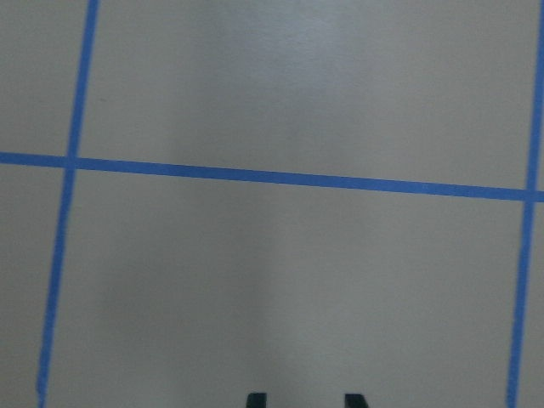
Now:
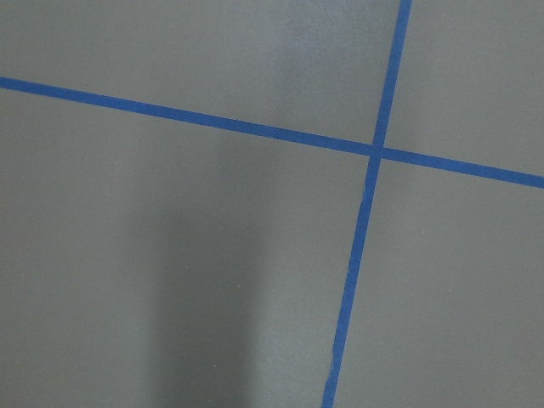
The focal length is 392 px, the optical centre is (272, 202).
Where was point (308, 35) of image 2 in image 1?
[446, 84]
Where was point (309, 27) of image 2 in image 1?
[446, 76]
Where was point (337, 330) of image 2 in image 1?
[512, 382]
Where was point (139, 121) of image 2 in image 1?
[283, 191]
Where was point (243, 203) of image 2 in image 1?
[401, 264]
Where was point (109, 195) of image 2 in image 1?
[260, 273]
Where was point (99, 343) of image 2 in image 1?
out of view
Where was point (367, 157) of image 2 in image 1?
[520, 202]
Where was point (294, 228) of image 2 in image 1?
[456, 283]
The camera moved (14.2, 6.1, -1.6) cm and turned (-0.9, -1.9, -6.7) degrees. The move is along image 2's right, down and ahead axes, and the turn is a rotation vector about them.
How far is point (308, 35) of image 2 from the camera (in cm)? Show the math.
Same point in image 1: (446, 84)
Lens distortion: small
Corrected for the turn = (446, 84) rotated by (0.9, 1.9, 6.7) degrees = (476, 98)
Disparity in x = 476 − 308 = 168 px
Pixels from centre = 476 − 272 = 204 px
Depth = (focal length × move right − pixels from centre × move ahead) / disparity = (392 × 14.2 − 204 × (-1.6)) / 168 = (5566.4 − (-326.4)) / 168 = 5892.8 / 168 = 35.1 cm
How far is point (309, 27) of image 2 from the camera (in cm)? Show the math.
Same point in image 1: (446, 76)
Lens distortion: small
Corrected for the turn = (446, 76) rotated by (0.9, 1.9, 6.7) degrees = (477, 90)
Disparity in x = 477 − 309 = 168 px
Pixels from centre = 477 − 272 = 205 px
Depth = (focal length × move right − pixels from centre × move ahead) / disparity = (392 × 14.2 − 205 × (-1.6)) / 168 = (5566.4 − (-328)) / 168 = 5894.4 / 168 = 35.1 cm
